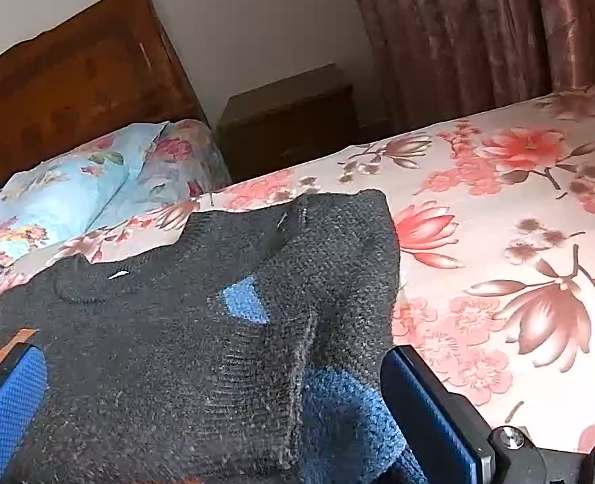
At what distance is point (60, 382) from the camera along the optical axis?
0.201m

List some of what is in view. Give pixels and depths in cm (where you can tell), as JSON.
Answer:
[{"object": "light blue floral quilt", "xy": [74, 201], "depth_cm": 91.7}, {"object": "nightstand", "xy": [284, 119], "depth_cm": 135.2}, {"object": "floral sheet", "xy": [590, 262]}, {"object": "sweater", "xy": [176, 364], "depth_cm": 19.2}, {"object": "wooden headboard", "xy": [60, 99], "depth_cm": 147.9}]

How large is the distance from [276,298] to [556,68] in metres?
0.383

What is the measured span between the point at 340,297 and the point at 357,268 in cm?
2.1

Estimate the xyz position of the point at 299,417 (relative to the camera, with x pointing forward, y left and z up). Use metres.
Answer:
(0.141, -0.003, -0.062)

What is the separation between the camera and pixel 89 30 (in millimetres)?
1364

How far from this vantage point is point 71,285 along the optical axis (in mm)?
305

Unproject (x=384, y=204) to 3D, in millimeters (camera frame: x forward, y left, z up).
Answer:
(241, -51, 21)

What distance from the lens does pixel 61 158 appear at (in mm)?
1078

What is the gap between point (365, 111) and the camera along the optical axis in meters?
1.585

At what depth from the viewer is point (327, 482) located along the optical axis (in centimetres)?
12.0

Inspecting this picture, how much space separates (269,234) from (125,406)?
0.146 meters

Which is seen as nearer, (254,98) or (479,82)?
(479,82)

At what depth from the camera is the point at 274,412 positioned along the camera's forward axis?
147 mm

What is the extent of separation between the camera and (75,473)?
14.4 cm

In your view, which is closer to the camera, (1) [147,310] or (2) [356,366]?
(2) [356,366]

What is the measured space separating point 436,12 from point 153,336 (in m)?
0.792

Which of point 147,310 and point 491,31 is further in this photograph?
point 491,31
